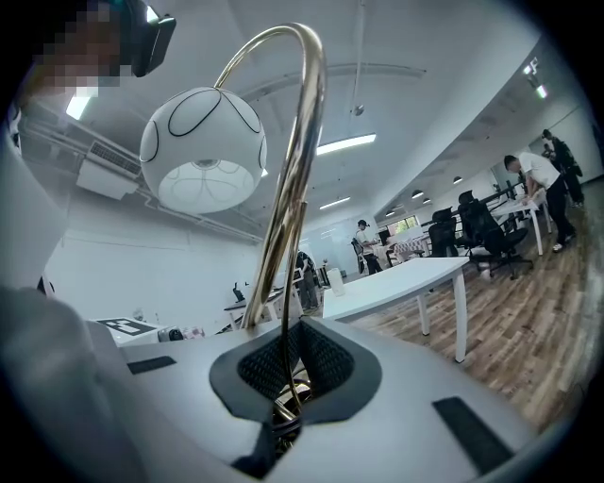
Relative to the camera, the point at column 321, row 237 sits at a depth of 543.9 cm.
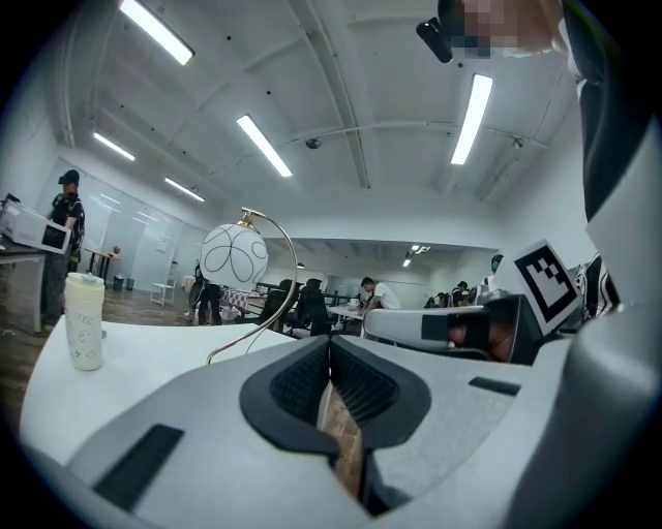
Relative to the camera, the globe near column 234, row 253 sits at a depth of 23.8 cm.
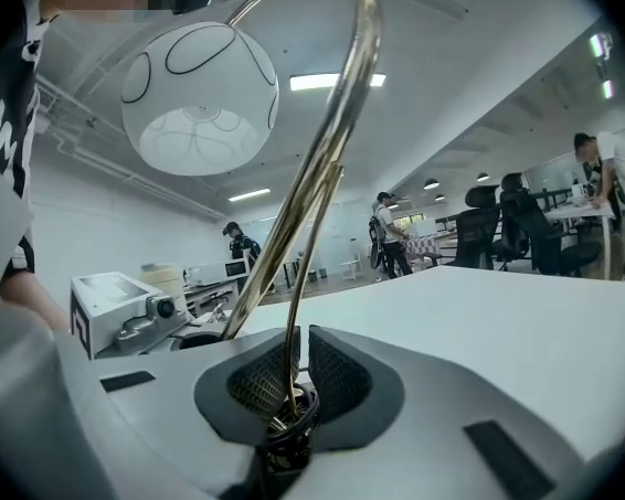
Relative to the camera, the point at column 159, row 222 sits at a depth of 278.0 cm.
